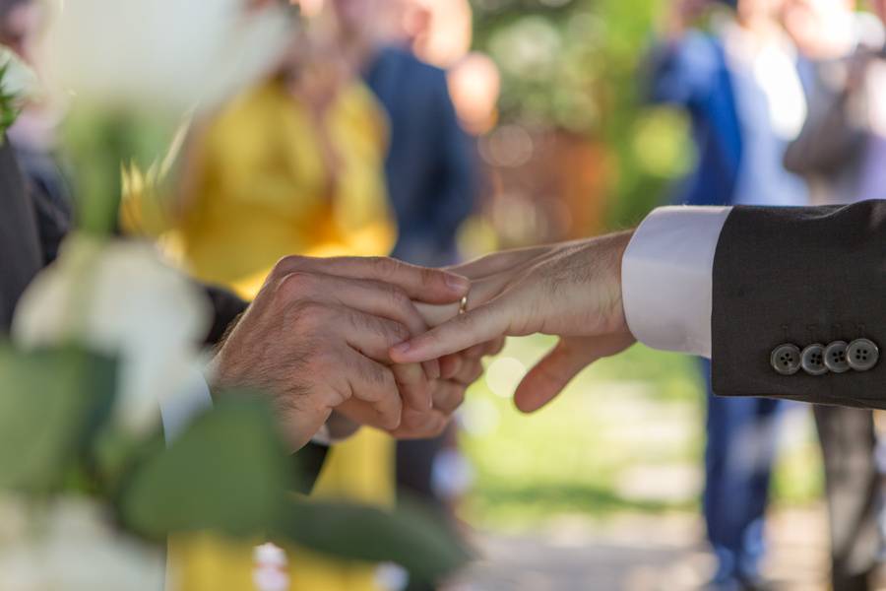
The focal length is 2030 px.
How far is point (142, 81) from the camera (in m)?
0.658
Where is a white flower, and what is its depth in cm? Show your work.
Pixel: (119, 319)
Edges: (50, 268), (192, 374)
Size in the image = √((192 - 50)² + (374 - 268)²) = 177 px
Physical size ≈ 5.8 cm
Distance from the camera = focal length × physical size / size in the image = 2030 × 5.8 / 177 = 66.5 cm
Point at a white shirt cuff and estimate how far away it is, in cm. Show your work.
Pixel: (672, 279)
Edges: (664, 348), (682, 208)
Size in the image = √((682 - 664)² + (348 - 208)²) = 141 px
Physical size ≈ 8.5 cm
Distance from the camera = focal length × physical size / size in the image = 2030 × 8.5 / 141 = 122.4 cm
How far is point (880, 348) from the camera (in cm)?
114.4
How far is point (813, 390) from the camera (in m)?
1.163
